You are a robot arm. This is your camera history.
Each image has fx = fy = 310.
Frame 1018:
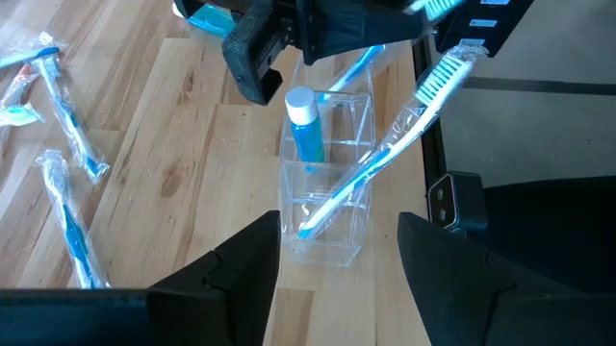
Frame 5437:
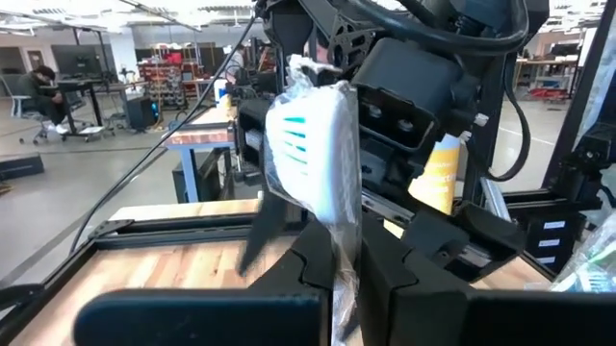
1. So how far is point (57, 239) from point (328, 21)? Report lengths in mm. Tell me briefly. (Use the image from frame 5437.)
Estimated: 2688 mm.
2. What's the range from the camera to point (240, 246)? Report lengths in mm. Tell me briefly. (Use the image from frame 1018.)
About 79 mm.
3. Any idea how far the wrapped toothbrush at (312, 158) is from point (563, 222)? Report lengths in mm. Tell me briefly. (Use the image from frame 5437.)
785 mm or so.
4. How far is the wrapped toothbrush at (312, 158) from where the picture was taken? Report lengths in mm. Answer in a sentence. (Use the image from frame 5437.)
I'd say 86 mm.
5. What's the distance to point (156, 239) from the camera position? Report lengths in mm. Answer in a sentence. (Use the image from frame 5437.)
The camera is 579 mm from point (156, 239).
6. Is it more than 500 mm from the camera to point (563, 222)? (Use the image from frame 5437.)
yes
